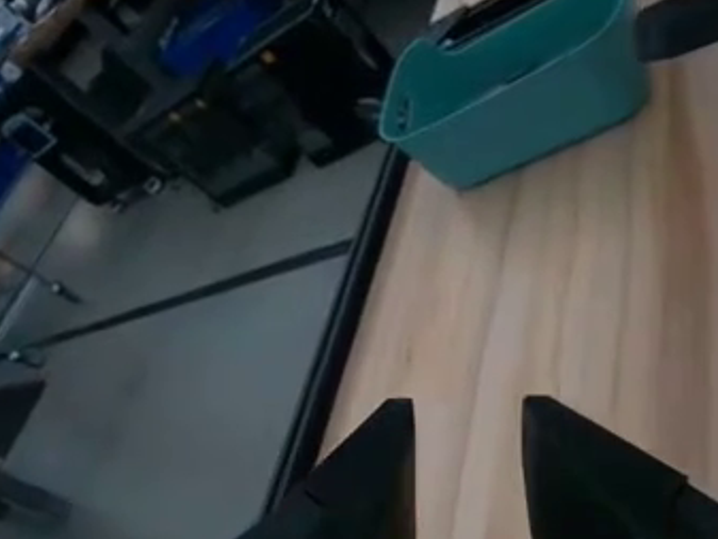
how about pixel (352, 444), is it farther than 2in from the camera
Yep.
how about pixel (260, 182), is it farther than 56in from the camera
Yep.
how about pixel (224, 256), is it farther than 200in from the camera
Nope.
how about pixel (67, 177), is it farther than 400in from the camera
Nope.
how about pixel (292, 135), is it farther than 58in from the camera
Yep.
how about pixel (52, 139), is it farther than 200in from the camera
Nope.
